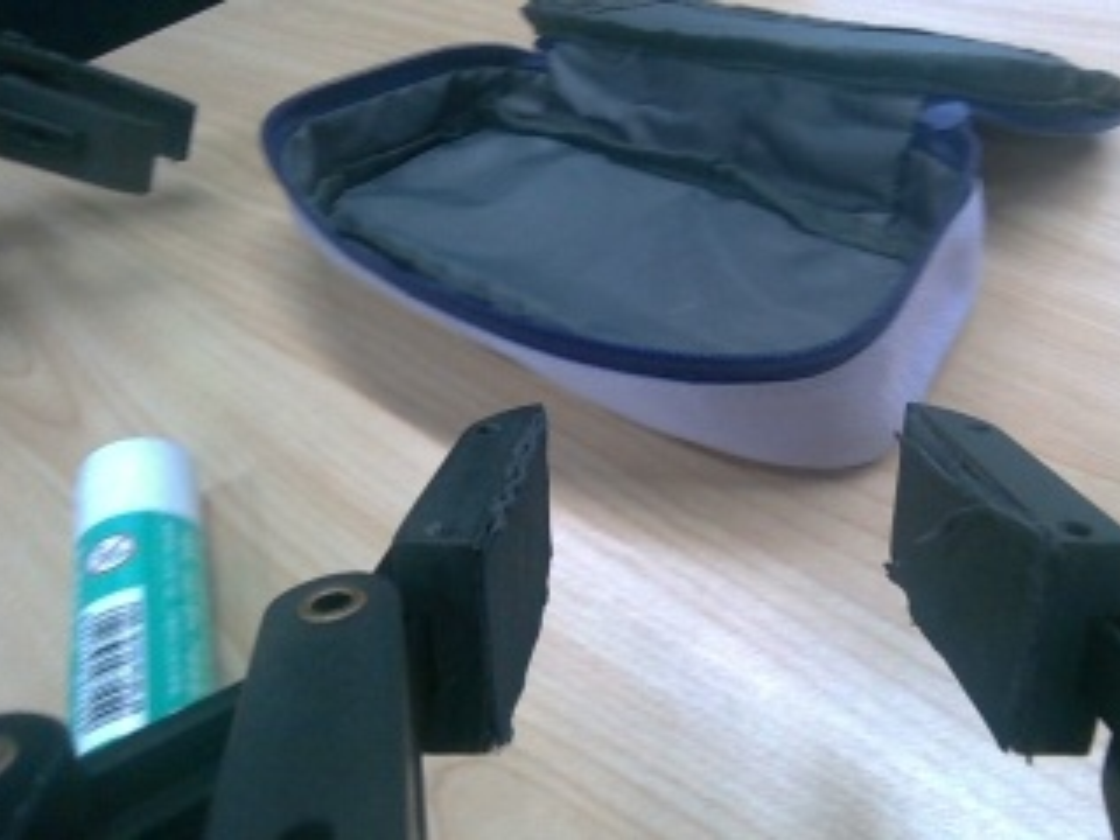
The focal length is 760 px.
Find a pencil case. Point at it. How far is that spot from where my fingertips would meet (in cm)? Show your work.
Where the fingertips would meet: at (720, 463), depth ≈ 11.2 cm
Pencil case: at (663, 197), depth ≈ 25.6 cm
Forward = object depth - fingertip depth = 25.6 - 11.2 = 14.4 cm
Right of the fingertips ≈ -0.8 cm
Down from the fingertips ≈ -8.1 cm
Distance = √(forward² + right² + down²) = √(14.4² + (-0.8)² + (-8.1)²) = 16.5 cm
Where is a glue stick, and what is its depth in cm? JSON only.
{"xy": [145, 635], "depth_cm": 15.0}
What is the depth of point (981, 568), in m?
0.079
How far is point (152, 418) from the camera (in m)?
0.226
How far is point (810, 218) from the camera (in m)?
0.237
